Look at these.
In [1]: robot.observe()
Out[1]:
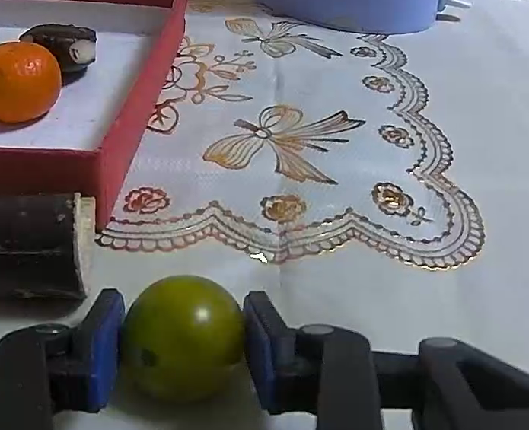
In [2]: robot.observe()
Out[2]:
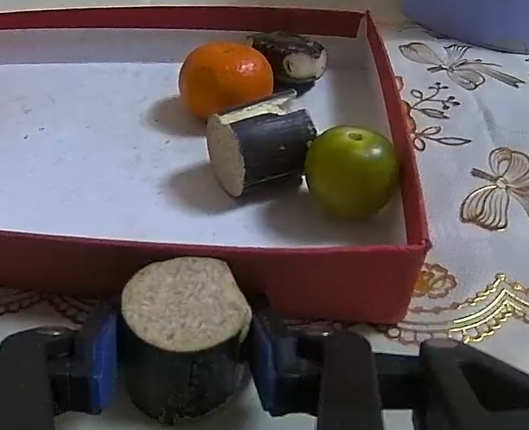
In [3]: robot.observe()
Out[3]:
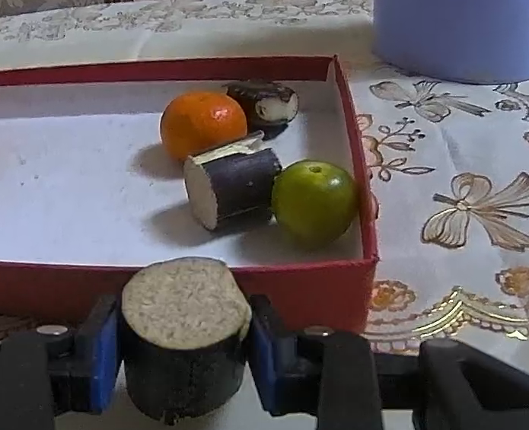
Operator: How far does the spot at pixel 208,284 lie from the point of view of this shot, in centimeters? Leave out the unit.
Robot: 13.2
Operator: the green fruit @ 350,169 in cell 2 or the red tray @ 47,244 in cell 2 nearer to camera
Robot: red tray
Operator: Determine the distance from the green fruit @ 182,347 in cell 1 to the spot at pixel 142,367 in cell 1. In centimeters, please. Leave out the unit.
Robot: 1.1
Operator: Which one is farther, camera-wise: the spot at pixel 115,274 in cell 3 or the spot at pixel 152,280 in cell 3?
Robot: spot at pixel 115,274 in cell 3
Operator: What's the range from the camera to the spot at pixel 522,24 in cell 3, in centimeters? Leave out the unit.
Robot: 36.0
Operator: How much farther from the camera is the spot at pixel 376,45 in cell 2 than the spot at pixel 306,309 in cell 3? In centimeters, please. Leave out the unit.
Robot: 8.8
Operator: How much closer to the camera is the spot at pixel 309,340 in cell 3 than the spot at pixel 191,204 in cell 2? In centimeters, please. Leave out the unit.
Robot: 11.7
